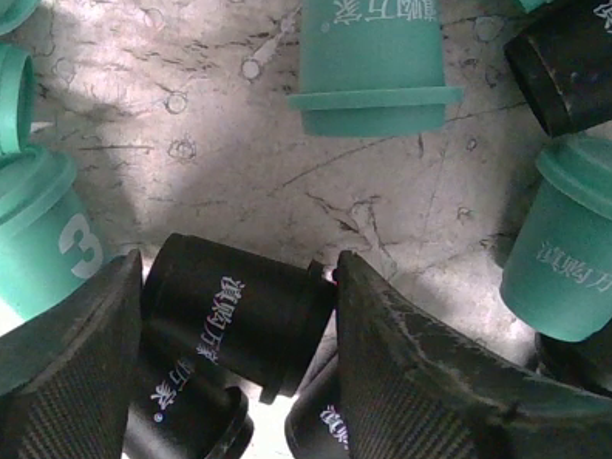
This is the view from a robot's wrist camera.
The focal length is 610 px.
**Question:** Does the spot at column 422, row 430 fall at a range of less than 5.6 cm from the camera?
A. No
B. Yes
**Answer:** A. No

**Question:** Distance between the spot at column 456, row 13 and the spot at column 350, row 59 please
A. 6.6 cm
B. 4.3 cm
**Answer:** B. 4.3 cm

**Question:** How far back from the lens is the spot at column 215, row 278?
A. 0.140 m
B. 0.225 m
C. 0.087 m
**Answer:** A. 0.140 m

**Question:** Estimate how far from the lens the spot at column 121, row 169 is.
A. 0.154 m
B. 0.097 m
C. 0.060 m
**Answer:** A. 0.154 m

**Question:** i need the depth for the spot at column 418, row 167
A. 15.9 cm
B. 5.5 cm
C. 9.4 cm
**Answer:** A. 15.9 cm

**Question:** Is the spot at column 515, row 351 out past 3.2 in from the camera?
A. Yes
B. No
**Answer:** A. Yes

